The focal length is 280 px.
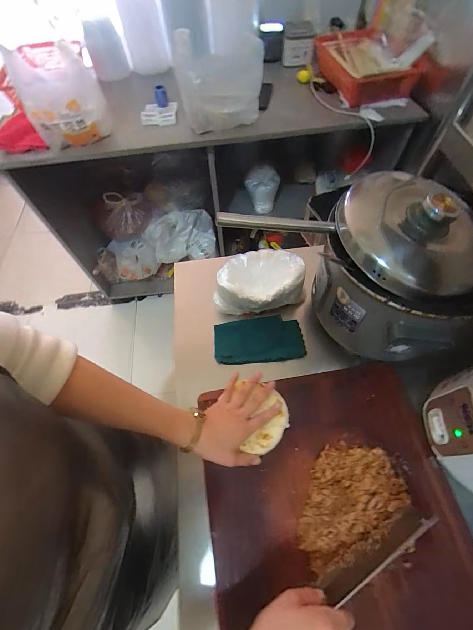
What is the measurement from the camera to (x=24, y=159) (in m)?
0.838

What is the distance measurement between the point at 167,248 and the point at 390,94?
3.217 ft

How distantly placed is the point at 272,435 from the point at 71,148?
93.8 cm

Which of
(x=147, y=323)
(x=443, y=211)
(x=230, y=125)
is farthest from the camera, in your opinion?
(x=147, y=323)

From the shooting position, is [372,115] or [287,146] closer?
[372,115]

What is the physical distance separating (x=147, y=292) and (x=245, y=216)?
1273 mm

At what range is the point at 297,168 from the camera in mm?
1178

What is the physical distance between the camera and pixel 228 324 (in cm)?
61.4

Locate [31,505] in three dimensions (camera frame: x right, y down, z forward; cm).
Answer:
(-15.5, 14.4, 21.3)

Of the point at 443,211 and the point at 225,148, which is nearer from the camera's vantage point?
the point at 443,211

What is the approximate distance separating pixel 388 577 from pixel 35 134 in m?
1.281

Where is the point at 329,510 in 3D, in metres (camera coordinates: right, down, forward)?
(0.140, 0.293, 0.424)

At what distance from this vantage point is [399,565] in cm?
39.8

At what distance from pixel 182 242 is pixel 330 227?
0.964 metres

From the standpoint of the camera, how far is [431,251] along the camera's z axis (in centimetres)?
39.5

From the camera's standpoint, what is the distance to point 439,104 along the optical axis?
0.863m

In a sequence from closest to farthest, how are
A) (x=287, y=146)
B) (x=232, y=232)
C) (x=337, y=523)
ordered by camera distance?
(x=337, y=523) → (x=287, y=146) → (x=232, y=232)

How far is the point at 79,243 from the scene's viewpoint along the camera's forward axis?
1.489m

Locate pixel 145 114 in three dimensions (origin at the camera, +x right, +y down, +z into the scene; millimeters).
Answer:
(-282, -622, 877)

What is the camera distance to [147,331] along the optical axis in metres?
1.677

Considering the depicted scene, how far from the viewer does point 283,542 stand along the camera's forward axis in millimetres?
417

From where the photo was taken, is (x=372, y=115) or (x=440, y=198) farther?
(x=372, y=115)

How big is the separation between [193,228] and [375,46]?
2.881 feet
